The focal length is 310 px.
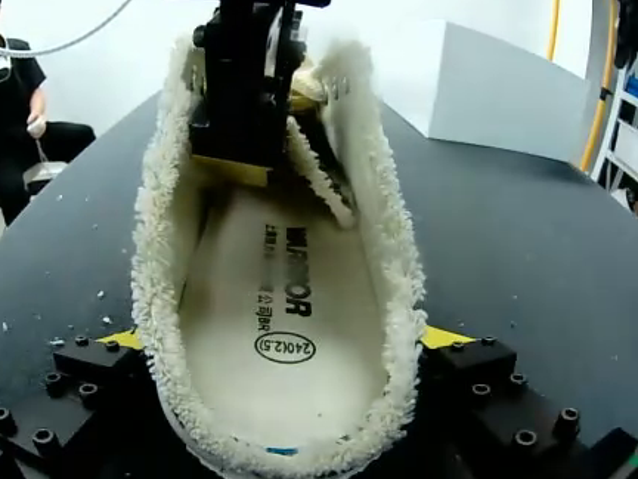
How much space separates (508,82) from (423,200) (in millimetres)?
240

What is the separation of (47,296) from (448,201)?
0.264 m

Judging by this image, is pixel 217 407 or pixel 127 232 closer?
pixel 217 407

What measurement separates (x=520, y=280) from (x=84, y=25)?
177.0 centimetres

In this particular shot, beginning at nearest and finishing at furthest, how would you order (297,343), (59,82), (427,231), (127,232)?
(297,343) → (127,232) → (427,231) → (59,82)

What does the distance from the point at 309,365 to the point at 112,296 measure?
97 mm

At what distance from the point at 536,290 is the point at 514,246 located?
0.042 metres

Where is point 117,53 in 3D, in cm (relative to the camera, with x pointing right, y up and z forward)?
(-95.5, 88.4, 106.7)

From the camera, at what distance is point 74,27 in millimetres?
886

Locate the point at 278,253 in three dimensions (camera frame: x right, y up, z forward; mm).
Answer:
(-16, -6, 125)

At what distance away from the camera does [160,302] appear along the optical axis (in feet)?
0.221

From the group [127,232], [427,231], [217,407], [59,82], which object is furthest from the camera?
[59,82]

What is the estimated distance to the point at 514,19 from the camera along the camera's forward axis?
45.95 inches

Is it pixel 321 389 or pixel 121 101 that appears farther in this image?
pixel 121 101

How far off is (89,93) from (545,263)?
5.951ft

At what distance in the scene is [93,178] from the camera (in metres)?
0.201

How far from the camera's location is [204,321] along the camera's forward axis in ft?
0.309

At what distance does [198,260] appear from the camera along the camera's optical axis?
114mm

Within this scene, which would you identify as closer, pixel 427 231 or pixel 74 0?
pixel 427 231

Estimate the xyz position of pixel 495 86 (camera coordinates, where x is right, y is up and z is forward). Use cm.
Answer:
(22.0, 17.8, 30.1)

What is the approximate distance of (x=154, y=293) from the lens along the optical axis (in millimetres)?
67

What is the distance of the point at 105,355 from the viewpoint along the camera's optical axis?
0.063m

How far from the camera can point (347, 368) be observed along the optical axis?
3.37 inches
